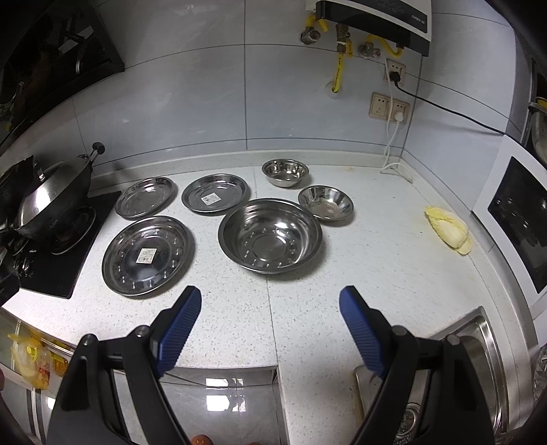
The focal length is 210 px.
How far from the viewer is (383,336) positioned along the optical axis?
70 mm

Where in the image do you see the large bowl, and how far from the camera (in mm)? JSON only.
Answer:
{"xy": [270, 236], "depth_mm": 428}

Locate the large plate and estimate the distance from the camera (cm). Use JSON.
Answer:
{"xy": [148, 256], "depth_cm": 37.9}

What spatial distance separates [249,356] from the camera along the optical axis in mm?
259

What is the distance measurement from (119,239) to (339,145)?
69.6 centimetres

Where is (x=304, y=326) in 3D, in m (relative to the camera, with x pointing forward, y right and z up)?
(0.293, 0.050, -0.146)

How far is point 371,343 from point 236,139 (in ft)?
2.06

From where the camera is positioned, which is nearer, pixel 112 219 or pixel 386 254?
pixel 386 254

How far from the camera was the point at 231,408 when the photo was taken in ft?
2.33

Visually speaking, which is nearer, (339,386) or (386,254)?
(339,386)

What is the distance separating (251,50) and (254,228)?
47.1 cm

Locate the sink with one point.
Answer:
(479,359)

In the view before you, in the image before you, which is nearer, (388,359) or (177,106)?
(388,359)

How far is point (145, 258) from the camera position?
375 mm

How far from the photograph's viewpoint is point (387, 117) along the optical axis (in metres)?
0.56

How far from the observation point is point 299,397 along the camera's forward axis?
215 millimetres

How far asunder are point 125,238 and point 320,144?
621 mm

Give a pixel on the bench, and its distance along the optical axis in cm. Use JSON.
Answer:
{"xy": [308, 301], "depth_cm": 32.4}

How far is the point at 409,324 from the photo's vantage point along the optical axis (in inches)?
11.05

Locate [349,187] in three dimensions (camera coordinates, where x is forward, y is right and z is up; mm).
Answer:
(574, 226, 126)

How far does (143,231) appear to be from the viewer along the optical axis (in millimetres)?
423
